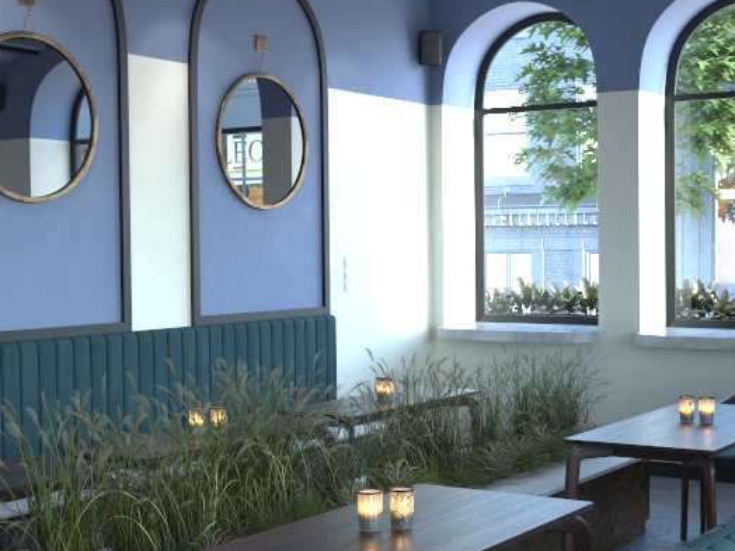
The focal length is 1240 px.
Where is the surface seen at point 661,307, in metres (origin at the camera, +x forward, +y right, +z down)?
(8.84, 2.12, 0.23)

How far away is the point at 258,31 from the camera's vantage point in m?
7.89

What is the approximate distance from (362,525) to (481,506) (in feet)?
1.61

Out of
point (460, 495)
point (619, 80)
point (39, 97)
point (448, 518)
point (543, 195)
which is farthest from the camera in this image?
point (543, 195)

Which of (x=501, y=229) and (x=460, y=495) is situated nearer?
(x=460, y=495)

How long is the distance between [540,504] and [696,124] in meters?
5.34

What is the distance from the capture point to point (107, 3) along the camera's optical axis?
6893 millimetres

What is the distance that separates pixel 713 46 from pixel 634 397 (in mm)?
2557

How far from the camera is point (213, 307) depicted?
7.58 m

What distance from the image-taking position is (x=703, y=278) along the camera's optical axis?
28.7ft

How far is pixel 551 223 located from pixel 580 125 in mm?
778

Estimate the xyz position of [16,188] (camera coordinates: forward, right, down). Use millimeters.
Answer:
(6403, -1736, -433)

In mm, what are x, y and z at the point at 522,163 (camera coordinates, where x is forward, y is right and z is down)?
(9596, 1204, -872)

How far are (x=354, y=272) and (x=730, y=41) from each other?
3116 mm

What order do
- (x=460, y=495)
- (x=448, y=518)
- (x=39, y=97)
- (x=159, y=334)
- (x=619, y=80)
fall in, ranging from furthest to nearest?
(x=619, y=80) → (x=159, y=334) → (x=39, y=97) → (x=460, y=495) → (x=448, y=518)

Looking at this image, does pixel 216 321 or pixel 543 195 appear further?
pixel 543 195

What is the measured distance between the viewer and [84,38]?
677cm

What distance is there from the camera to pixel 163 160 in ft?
23.7

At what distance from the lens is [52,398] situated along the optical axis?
651 centimetres

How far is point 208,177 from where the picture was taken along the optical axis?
7.53 m

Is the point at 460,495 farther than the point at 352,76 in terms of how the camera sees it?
No

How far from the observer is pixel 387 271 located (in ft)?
29.7

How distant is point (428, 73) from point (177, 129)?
2738 millimetres
